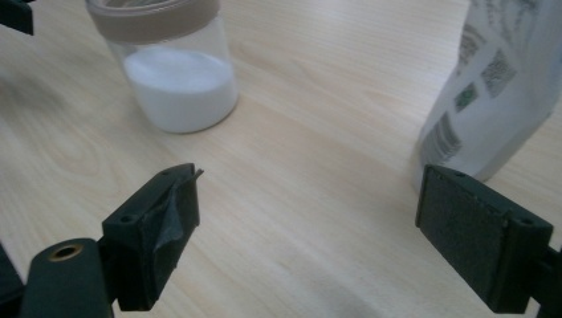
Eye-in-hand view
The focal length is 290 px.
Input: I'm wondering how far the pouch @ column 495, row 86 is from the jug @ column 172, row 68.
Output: 18.0 cm
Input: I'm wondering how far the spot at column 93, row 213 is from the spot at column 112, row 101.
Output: 12.7 cm
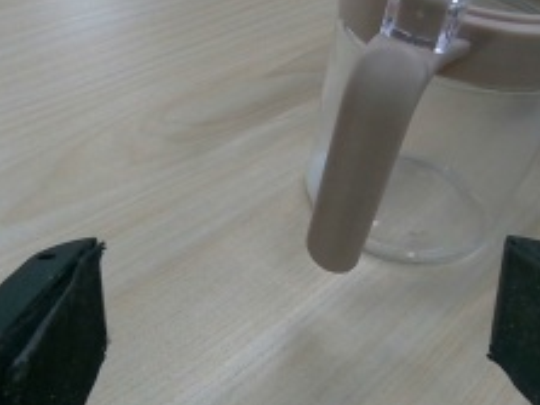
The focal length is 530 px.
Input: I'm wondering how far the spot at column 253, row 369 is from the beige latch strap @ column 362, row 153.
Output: 7.4 cm
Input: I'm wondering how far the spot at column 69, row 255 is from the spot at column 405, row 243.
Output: 13.3 cm
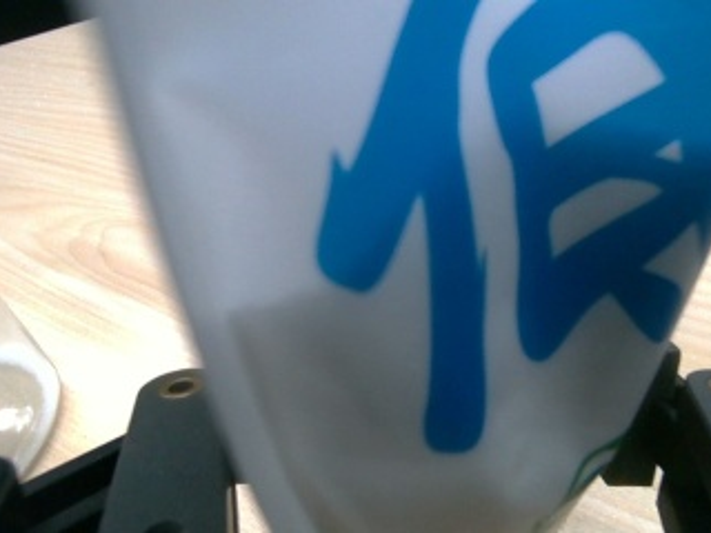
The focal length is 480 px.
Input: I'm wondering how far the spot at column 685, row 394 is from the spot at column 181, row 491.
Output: 6.8 cm
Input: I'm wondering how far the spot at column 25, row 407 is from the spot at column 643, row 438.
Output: 17.6 cm
